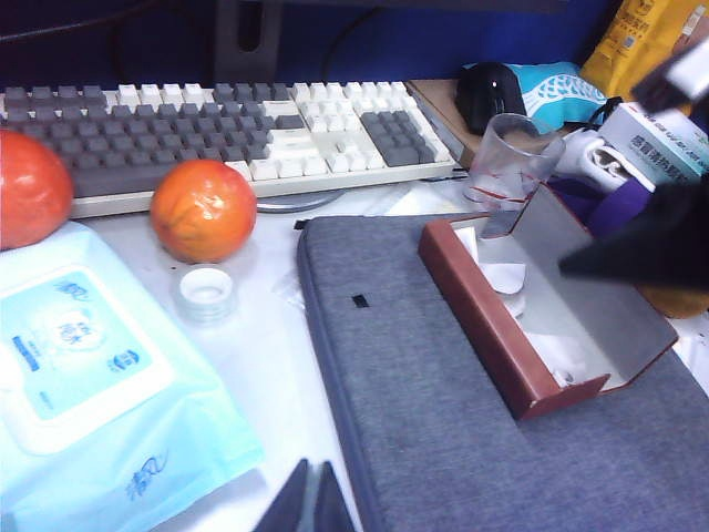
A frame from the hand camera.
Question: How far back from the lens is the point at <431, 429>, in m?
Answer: approx. 0.314 m

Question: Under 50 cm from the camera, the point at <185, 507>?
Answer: yep

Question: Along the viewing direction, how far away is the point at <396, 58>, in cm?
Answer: approx. 62.2 cm

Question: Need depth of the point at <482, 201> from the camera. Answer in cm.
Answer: approx. 51.6 cm

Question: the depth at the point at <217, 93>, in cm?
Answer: approx. 48.4 cm

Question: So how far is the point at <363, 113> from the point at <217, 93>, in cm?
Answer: approx. 14.9 cm

